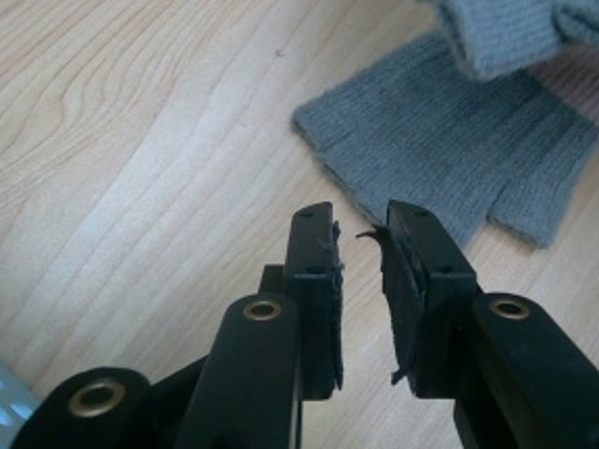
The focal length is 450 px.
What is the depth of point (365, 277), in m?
0.18
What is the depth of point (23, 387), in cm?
14.6
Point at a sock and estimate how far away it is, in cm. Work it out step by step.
Pixel: (446, 142)
Edges: (293, 122), (589, 152)
Apparent span = sqrt((589 - 293)^2 + (152 - 122)^2) = 298 px
Actual span: about 13.8 cm
Depth = focal length * actual span / apparent span = 450 * 13.8 / 298 = 20.8 cm
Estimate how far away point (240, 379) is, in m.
0.06
